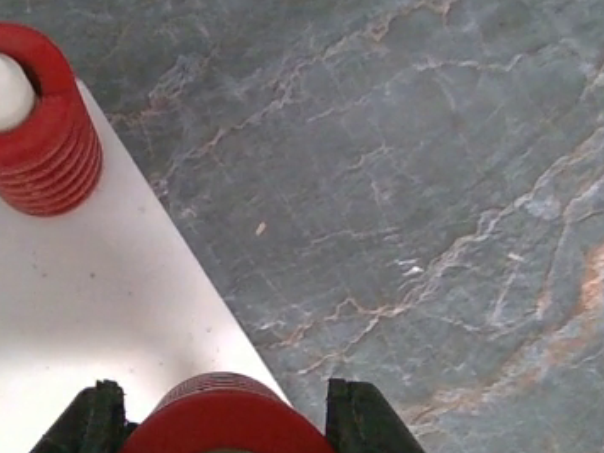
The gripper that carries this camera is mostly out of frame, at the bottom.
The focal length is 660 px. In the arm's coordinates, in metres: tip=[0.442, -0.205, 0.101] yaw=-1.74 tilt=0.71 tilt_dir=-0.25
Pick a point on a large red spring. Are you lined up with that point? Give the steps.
Large red spring: pixel (43, 163)
Spot straight below the gripper: (240, 450)
Gap right in the image ≈ -0.037 m
Gap up in the image ≈ 0.051 m
Image right, in the arm's axes = (cos(yaw), sin(yaw)) = (cos(-1.74), sin(-1.74)) = (-0.168, -0.986)
Image up, in the arm's axes = (-sin(yaw), cos(yaw)) = (0.986, -0.168)
Move = gap right × image right + gap up × image up = -0.037 × (-0.168, -0.986) + 0.051 × (0.986, -0.168) = (0.057, 0.028) m
Goal = tip + move = (0.442, -0.205) + (0.057, 0.028) = (0.499, -0.177) m
Distance to move = √(0.057² + 0.028²) = 0.064 m
Lined up (within 0.02 m)? 0.064 ≥ 0.02, so no
